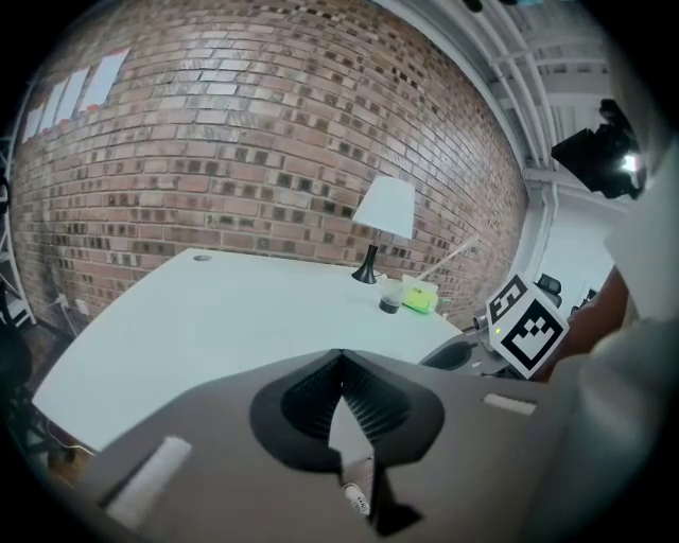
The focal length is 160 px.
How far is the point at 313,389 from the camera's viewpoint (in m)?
0.074

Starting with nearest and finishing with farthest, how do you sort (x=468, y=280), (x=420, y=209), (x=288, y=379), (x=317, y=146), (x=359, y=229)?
(x=288, y=379)
(x=317, y=146)
(x=359, y=229)
(x=420, y=209)
(x=468, y=280)

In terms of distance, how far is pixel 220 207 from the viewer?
457 mm

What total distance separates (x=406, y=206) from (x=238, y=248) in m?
0.600

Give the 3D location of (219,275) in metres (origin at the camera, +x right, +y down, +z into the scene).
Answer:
(-0.307, 0.011, 0.352)

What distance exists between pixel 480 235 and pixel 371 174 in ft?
4.008

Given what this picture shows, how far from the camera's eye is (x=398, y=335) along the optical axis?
0.314 meters

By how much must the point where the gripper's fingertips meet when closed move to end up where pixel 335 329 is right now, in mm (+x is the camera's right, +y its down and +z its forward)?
(-15, 56, 179)

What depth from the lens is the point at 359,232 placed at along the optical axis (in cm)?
69.3

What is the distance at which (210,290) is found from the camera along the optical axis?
286mm

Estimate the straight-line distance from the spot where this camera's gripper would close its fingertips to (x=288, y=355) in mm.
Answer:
141

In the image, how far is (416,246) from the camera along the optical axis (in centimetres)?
85.5

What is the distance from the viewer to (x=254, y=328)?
23.4cm

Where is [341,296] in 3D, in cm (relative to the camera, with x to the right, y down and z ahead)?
(0.4, 6.9, 42.3)

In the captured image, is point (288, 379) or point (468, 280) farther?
point (468, 280)

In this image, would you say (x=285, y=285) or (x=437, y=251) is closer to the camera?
(x=285, y=285)

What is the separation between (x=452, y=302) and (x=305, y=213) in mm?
1498

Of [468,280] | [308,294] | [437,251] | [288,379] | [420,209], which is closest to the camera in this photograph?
[288,379]

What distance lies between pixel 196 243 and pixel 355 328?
61.1 centimetres

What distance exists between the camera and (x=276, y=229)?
56.1cm

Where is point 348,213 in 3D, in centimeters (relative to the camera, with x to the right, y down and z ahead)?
(3.7, -23.8, 64.1)

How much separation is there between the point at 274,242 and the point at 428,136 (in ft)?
3.051

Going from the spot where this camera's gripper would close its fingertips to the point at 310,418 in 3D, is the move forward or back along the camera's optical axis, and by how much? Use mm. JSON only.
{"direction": "back", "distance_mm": 40}

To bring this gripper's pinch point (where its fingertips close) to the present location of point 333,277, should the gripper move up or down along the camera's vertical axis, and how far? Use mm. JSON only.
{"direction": "up", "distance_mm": 31}

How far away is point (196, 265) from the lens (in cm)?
35.9

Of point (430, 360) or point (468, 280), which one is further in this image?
point (468, 280)

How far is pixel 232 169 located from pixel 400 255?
0.839 meters
